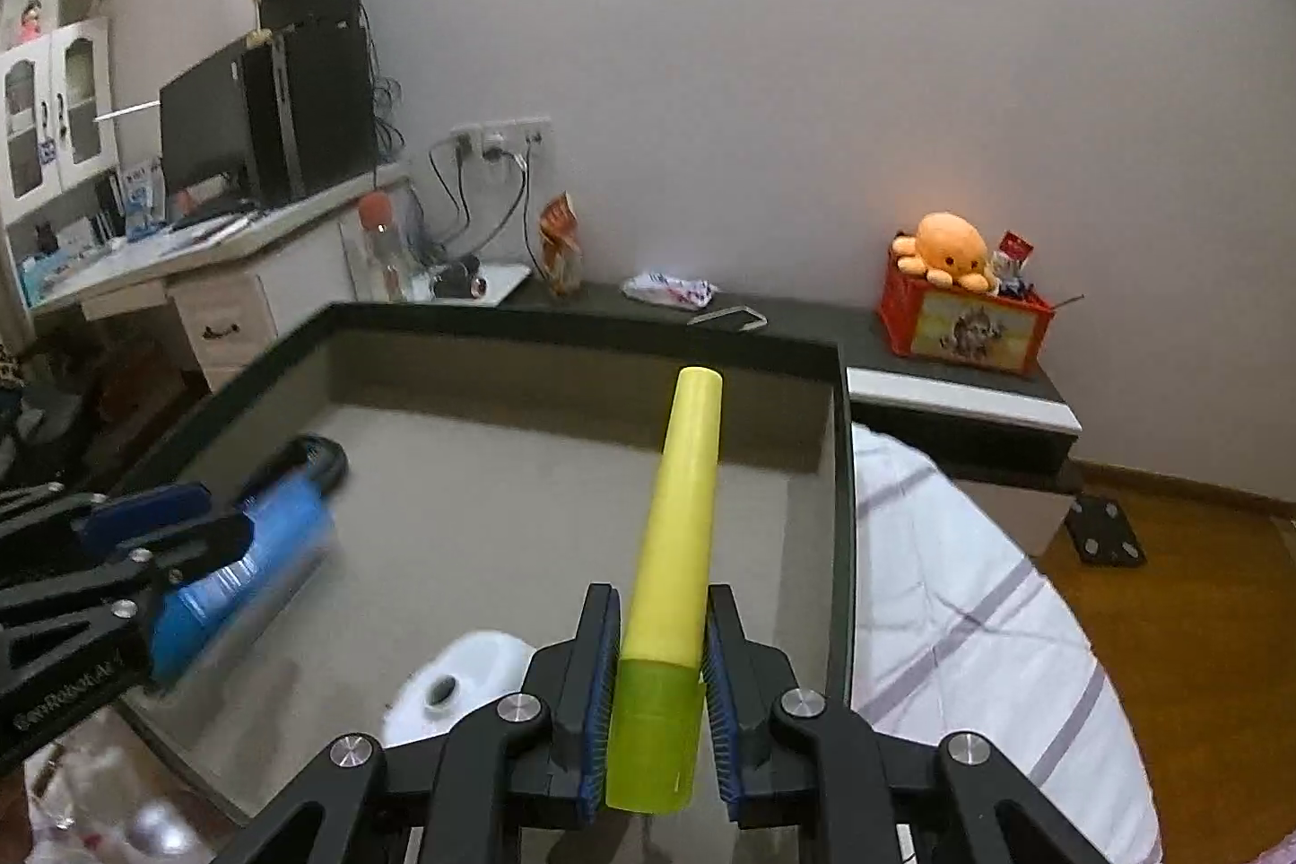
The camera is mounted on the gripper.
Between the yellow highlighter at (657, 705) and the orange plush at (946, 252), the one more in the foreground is the yellow highlighter.
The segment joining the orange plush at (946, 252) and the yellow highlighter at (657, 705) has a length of 986 millimeters.
